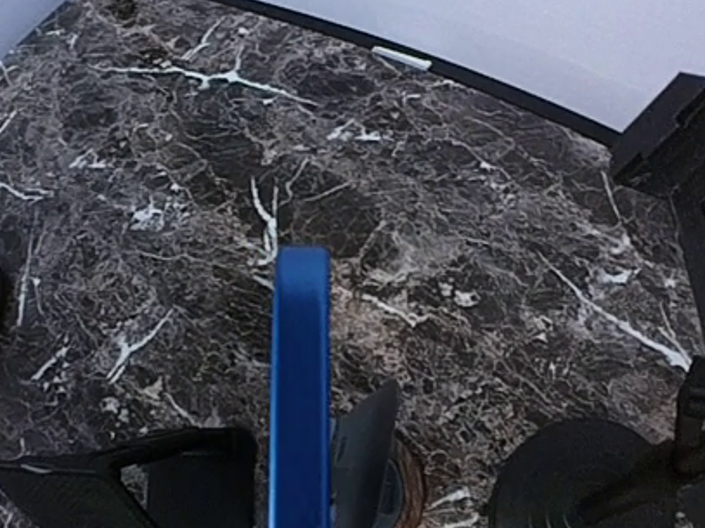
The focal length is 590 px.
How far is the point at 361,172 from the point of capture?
0.451 meters

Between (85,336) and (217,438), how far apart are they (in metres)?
0.150

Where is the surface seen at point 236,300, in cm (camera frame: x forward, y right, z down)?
(41.4, -8.2, 2.6)

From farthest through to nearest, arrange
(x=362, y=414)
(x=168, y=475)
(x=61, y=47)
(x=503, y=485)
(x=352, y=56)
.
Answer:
(x=61, y=47) → (x=352, y=56) → (x=168, y=475) → (x=503, y=485) → (x=362, y=414)

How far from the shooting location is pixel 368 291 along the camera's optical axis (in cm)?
40.2

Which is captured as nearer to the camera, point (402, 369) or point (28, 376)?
point (402, 369)

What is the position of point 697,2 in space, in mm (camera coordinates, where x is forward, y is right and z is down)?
(318, 227, -167)

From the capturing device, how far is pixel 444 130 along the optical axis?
458mm

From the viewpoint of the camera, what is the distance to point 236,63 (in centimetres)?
54.0

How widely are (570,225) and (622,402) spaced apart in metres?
0.129

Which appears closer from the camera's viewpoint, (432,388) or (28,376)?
(432,388)

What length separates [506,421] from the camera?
13.57 inches

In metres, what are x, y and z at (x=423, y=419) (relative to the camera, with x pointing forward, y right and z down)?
(0.354, 0.044, 0.095)

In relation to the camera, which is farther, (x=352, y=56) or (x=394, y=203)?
(x=352, y=56)

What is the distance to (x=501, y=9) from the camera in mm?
432

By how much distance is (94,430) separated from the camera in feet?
1.251

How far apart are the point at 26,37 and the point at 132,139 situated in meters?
0.319

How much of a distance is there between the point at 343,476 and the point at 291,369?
0.176m

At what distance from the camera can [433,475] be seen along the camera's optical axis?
1.103 feet

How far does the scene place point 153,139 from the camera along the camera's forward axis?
509 mm

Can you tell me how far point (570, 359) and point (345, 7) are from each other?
39.0 cm

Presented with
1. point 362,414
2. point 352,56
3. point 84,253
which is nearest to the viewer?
point 362,414

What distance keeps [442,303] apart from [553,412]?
0.102 meters
